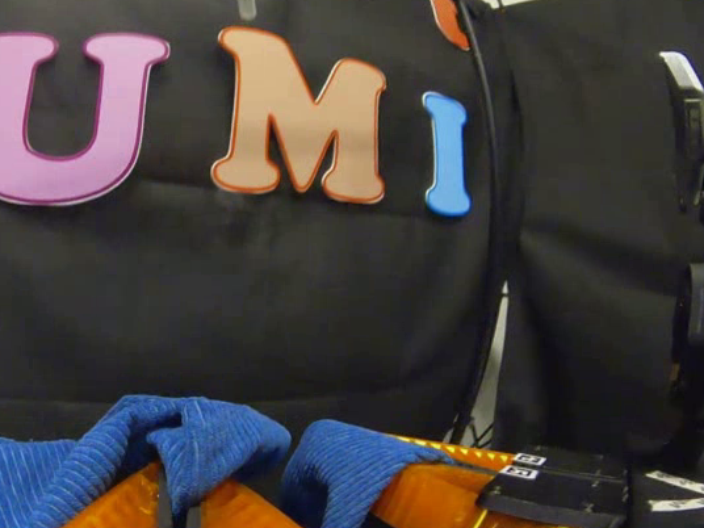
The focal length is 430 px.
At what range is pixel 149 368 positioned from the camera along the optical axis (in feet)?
1.526

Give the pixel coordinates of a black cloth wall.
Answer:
(128, 317)

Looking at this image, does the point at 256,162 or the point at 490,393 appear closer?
the point at 256,162

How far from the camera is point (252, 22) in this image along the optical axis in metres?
0.574

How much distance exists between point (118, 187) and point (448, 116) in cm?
67.7

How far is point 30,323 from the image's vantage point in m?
0.372

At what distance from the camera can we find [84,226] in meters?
0.427

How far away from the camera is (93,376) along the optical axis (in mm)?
416

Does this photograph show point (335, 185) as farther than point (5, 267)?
Yes

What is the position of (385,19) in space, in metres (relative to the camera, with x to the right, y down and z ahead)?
(0.136, -0.595, 0.793)

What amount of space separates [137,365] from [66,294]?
0.447 feet

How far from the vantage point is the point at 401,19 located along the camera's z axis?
83.4 centimetres

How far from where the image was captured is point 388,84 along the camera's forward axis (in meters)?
0.741

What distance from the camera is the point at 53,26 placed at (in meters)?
0.379

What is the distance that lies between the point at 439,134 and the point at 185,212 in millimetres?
550

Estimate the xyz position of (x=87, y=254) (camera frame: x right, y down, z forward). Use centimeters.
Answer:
(-31.2, -1.5, 42.7)

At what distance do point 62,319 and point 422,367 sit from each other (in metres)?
0.654
